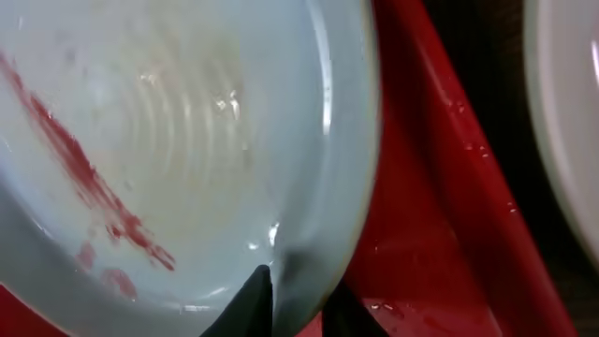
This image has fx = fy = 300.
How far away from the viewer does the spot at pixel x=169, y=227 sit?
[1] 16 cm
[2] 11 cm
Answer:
2
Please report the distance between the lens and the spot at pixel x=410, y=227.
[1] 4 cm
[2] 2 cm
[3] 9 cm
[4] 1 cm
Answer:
3
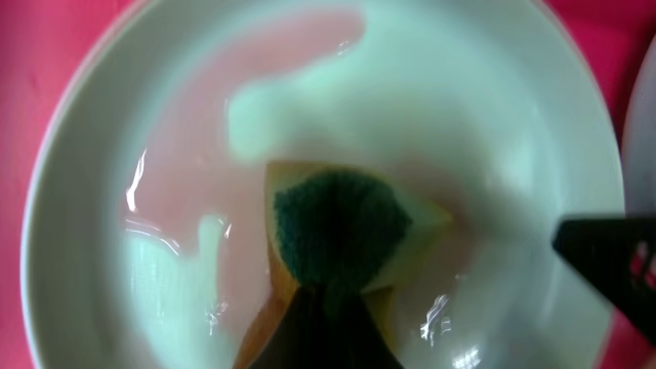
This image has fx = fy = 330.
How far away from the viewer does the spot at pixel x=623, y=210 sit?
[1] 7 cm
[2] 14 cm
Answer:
2
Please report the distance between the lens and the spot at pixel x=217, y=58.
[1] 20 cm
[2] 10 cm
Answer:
2
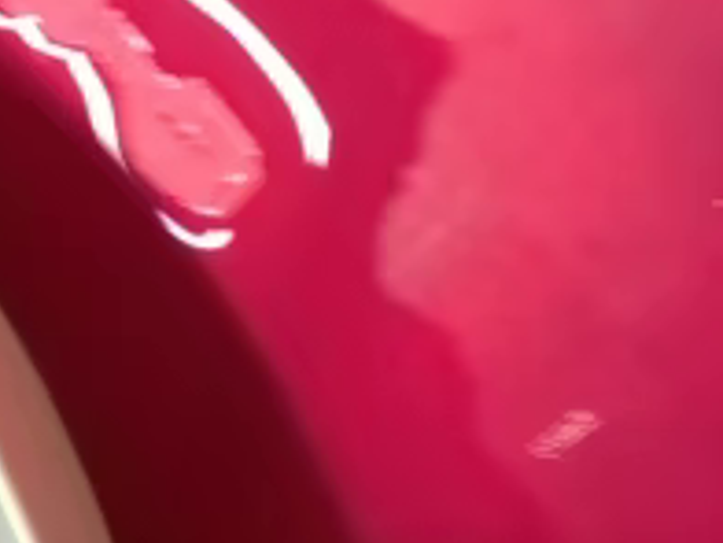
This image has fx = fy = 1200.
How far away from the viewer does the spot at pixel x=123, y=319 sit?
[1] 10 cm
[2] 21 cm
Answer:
1
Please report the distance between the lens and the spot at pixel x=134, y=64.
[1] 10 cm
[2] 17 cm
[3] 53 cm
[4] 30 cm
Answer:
1
